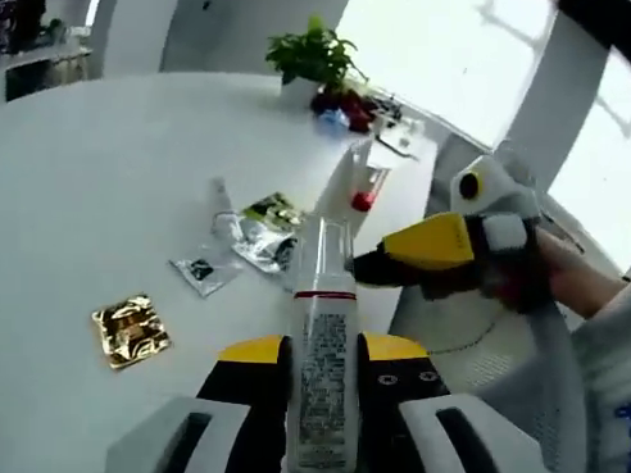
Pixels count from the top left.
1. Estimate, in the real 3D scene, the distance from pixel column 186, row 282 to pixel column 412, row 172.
roughly 77.5 centimetres
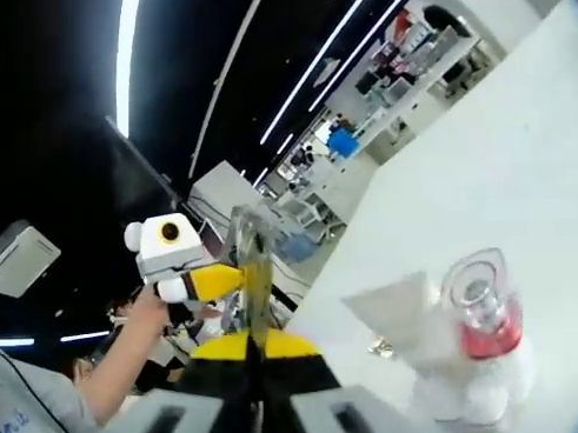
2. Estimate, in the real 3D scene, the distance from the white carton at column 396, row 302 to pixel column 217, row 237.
roughly 64.6 centimetres
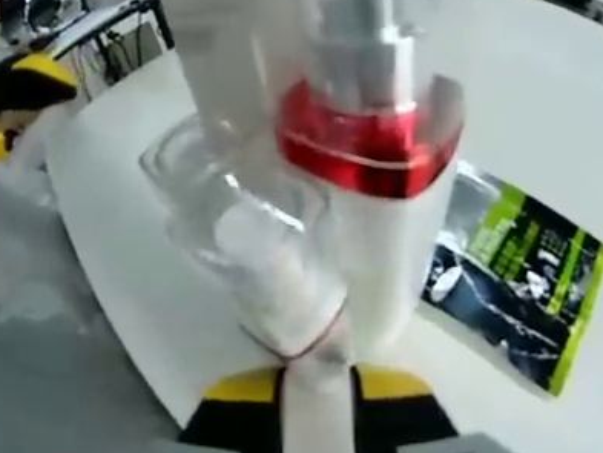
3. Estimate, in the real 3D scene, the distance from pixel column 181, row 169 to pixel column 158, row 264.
roughly 15.4 centimetres
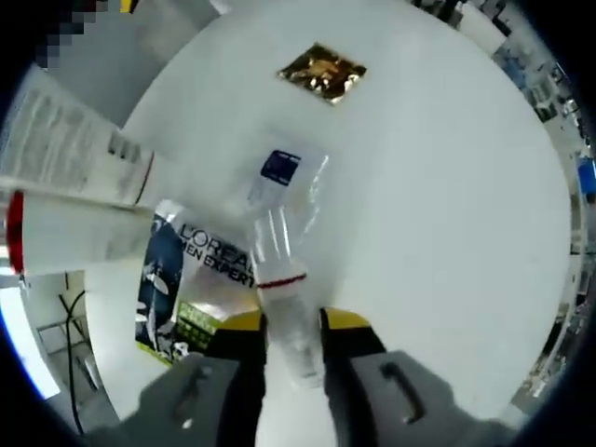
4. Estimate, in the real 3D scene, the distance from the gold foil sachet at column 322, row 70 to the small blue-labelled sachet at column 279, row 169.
roughly 10.5 centimetres
